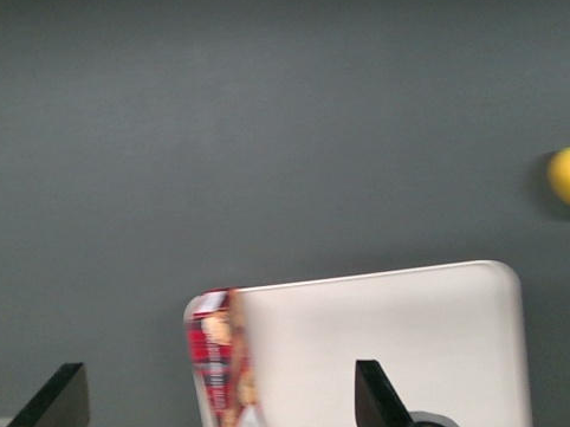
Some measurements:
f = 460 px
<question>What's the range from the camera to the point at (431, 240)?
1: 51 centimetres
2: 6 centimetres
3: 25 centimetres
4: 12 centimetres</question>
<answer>1: 51 centimetres</answer>
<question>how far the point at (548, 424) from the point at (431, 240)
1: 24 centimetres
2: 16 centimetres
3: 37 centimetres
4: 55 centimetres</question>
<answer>1: 24 centimetres</answer>
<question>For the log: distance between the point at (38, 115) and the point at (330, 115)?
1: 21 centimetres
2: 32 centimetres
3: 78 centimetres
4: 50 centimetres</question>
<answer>2: 32 centimetres</answer>
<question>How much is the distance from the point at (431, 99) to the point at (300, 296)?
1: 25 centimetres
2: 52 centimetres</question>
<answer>1: 25 centimetres</answer>
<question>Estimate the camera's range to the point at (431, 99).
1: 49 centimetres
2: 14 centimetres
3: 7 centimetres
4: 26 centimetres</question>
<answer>1: 49 centimetres</answer>
